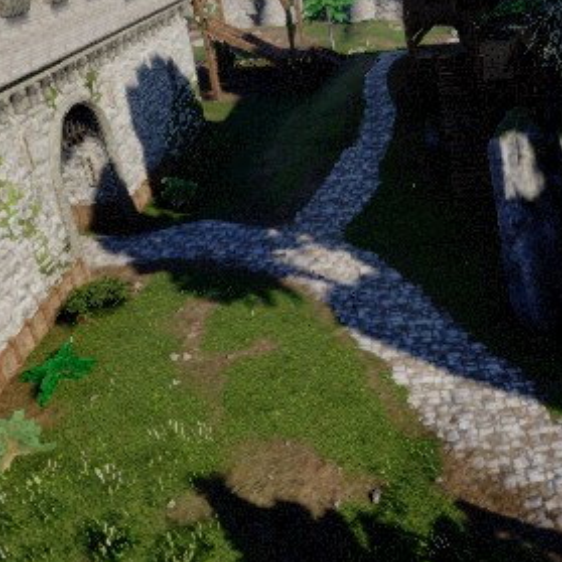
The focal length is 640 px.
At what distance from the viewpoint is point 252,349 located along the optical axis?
21.9 metres

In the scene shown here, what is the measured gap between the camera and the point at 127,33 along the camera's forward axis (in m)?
30.9

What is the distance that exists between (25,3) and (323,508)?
18.0 m

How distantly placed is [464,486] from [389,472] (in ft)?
6.38

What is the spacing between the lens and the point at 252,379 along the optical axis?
20630mm

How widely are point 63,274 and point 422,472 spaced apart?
15708 mm

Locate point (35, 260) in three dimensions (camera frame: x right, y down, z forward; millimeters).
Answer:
(-8047, -975, 24378)

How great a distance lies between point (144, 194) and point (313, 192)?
838cm

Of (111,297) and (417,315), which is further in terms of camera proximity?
(111,297)

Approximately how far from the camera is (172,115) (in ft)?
123

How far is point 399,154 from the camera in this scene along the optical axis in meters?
31.1

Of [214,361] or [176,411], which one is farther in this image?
[214,361]

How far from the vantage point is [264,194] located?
104 ft

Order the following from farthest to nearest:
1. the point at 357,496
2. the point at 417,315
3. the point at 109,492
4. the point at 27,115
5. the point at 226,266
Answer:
the point at 226,266, the point at 27,115, the point at 417,315, the point at 109,492, the point at 357,496

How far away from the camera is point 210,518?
54.4ft

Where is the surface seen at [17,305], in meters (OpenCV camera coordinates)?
(-8.15, 0.47, 23.42)

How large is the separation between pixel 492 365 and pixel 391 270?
644 centimetres

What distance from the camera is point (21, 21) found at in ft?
73.3

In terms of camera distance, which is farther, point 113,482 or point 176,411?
point 176,411

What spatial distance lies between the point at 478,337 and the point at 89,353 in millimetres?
12577

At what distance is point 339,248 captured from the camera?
26392 millimetres

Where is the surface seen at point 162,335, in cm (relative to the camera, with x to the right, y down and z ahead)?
(-368, 157, 2350)

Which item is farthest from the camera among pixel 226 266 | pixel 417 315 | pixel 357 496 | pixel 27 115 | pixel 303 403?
pixel 226 266
